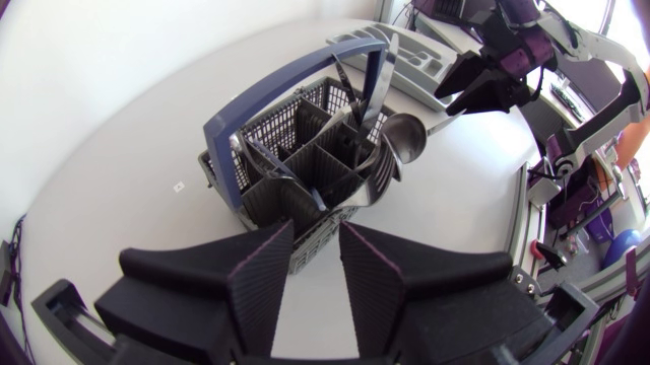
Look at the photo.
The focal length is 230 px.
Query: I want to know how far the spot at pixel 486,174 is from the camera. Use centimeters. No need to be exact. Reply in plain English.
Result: Roughly 38 cm from the viewpoint.
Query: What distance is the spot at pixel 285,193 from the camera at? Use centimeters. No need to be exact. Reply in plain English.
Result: Its depth is about 24 cm.
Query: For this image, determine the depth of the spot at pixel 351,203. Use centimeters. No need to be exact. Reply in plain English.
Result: That's 19 cm.
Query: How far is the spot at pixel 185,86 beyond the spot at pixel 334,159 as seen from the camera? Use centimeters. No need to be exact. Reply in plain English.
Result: It's 26 cm farther away.
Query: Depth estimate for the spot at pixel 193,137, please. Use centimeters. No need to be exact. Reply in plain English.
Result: Depth: 40 cm.
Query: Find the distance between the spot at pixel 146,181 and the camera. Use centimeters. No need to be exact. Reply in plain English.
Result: I'd estimate 33 cm.
